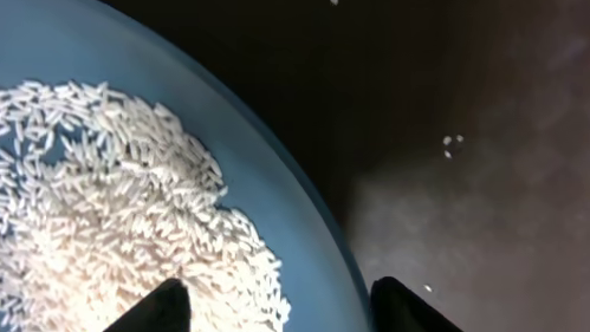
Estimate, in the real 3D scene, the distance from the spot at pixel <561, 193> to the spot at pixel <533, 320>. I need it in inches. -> approx. 1.8 inches
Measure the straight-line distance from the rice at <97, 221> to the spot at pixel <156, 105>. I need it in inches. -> approx. 1.8 inches
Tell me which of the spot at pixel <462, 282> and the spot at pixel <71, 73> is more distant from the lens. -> the spot at pixel <462, 282>
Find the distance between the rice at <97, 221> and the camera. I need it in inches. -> approx. 4.9 inches
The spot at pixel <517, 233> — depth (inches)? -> approx. 5.1 inches
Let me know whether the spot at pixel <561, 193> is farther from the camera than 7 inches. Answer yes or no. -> no
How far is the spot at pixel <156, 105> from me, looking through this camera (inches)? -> approx. 4.5 inches
